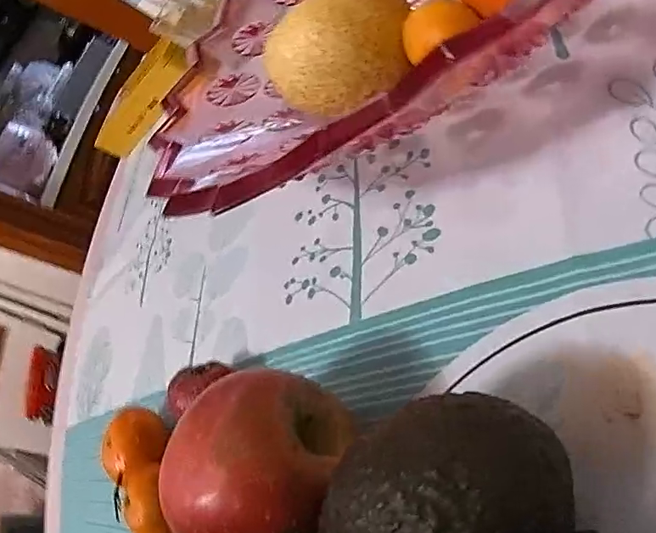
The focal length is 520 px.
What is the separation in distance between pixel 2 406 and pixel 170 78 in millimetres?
1325

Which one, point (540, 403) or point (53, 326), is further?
point (53, 326)

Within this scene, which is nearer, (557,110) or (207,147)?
(557,110)

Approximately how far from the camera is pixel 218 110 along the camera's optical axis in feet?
0.88

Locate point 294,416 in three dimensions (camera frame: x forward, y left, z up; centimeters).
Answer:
(13.7, 1.0, -4.0)

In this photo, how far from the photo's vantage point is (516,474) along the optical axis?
0.09 m

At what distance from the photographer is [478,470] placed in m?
0.09

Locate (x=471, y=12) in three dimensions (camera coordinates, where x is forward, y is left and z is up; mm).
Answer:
(182, -49, 103)

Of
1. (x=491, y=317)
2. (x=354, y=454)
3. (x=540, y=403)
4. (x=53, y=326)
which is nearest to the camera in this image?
(x=354, y=454)

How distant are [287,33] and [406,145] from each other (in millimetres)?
71

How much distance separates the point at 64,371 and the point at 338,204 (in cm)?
43.9

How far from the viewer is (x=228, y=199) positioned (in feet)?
0.50

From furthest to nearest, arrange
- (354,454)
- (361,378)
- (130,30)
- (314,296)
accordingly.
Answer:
1. (130,30)
2. (314,296)
3. (361,378)
4. (354,454)

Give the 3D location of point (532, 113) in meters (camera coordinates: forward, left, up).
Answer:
(0.175, -0.070, 0.059)

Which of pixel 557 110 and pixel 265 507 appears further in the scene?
pixel 557 110

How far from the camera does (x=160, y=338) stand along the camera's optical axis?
1.081 ft

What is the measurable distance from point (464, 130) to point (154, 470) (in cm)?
20.8

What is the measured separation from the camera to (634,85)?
0.15 metres

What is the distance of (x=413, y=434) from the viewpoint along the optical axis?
97mm

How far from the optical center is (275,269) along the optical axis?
25.2cm

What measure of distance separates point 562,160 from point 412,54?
0.08 metres

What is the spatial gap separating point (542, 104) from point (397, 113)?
8.4 cm

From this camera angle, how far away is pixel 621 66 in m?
0.15
